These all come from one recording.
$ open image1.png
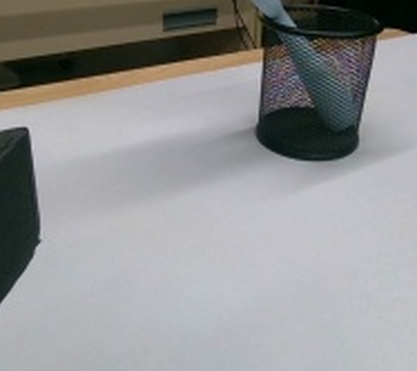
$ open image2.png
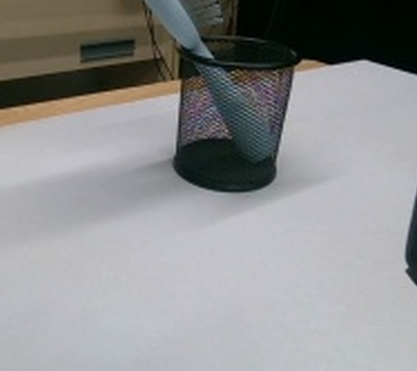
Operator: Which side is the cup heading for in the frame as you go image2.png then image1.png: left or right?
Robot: Right
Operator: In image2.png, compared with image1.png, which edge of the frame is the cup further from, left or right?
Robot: Right
